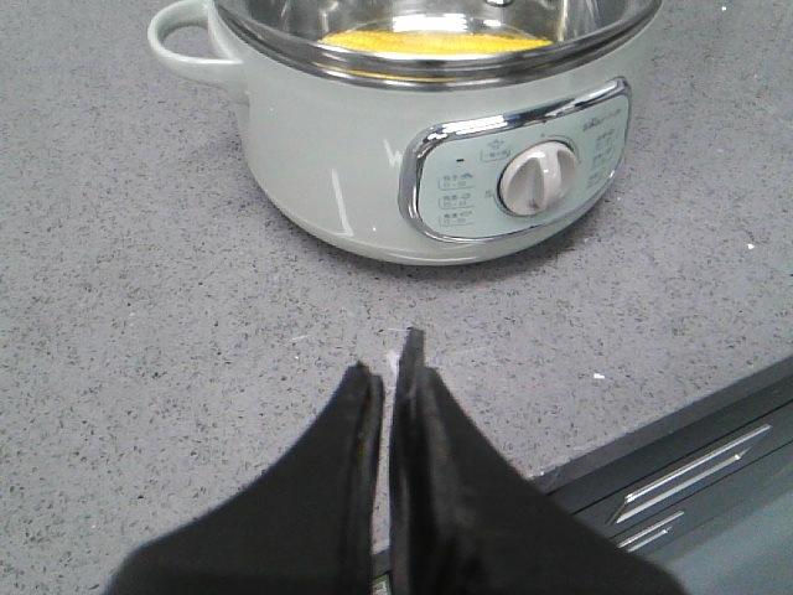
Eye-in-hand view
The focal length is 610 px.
Which side of the pot handle would I tap, right or left as seen in the image, to move it farther from the round knob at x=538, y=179?
Right

If the image is given a quarter turn counterclockwise, would the pot handle end up below or above the round knob?
Below

